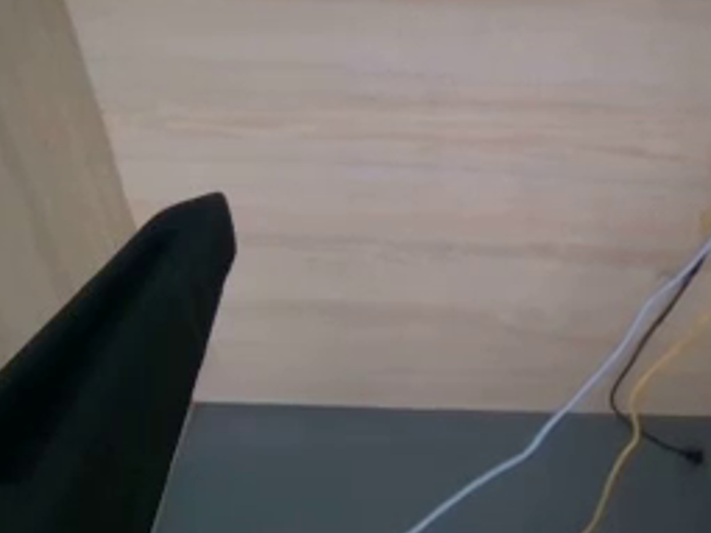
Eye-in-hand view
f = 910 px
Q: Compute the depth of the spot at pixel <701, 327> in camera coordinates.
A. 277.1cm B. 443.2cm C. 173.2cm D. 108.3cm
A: D. 108.3cm
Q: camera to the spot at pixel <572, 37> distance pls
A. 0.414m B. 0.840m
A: B. 0.840m
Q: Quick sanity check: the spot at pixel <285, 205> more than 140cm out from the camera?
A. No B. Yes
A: A. No
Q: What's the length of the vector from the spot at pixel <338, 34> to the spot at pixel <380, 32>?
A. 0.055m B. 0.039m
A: B. 0.039m
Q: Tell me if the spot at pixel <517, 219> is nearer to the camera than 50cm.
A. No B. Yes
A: A. No
